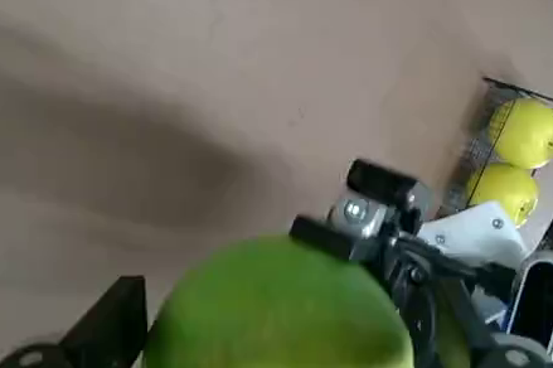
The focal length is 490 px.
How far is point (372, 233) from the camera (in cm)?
19.2
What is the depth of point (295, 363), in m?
0.121
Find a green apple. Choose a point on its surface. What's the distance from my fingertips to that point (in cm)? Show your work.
Where the fingertips would meet: pixel (295, 284), depth ≈ 15.6 cm
Green apple: pixel (277, 332), depth ≈ 12.5 cm
Forward = object depth − fingertip depth = 12.5 − 15.6 = -3.1 cm
Right of the fingertips ≈ -0.3 cm
Down from the fingertips ≈ 0.2 cm
Total distance = √(forward² + right² + down²) = √((-3.1)² + (-0.3)² + 0.2²) = 3.1 cm
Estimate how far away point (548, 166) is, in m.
1.038
